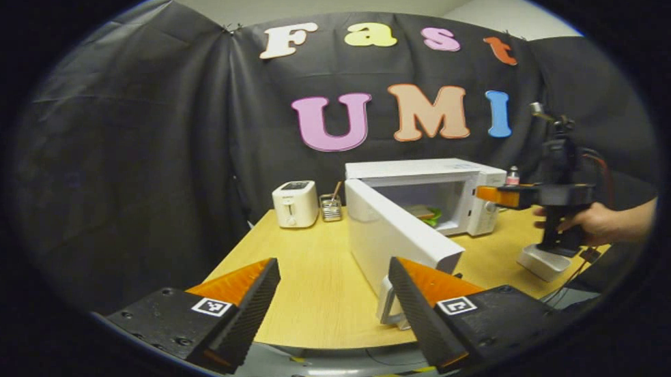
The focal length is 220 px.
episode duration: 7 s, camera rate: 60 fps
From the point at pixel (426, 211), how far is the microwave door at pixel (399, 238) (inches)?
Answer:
14.9
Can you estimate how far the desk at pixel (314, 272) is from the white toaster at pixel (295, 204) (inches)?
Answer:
10.8
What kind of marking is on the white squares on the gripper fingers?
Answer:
Black square fiducial-style markers
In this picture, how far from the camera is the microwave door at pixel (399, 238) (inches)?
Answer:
9.0
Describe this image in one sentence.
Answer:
A wide-angle gripper view of a wooden table with a white appliance standing open, a smaller cream one to its left, a hand holding a black device on the right, and colorful letters on a black curtain behind.
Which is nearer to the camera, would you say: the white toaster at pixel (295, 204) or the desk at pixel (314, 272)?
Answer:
desk
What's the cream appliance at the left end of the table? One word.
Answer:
Toaster
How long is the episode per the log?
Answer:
The episode lasts 7 s.
